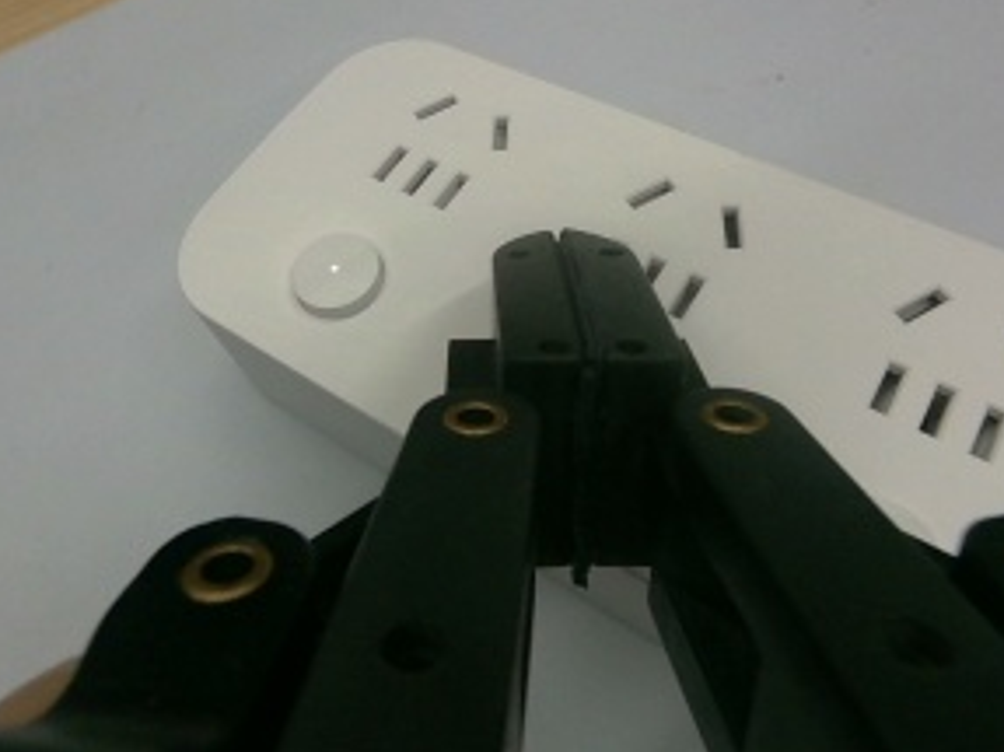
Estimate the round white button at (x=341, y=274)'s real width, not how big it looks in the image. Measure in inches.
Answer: I'd estimate 0.6 in.
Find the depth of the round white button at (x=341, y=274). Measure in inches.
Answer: I'd say 4.9 in.
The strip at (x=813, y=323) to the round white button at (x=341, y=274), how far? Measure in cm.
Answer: They're about 7.3 cm apart.
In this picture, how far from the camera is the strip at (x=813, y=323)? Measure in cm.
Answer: It's about 11.1 cm away.
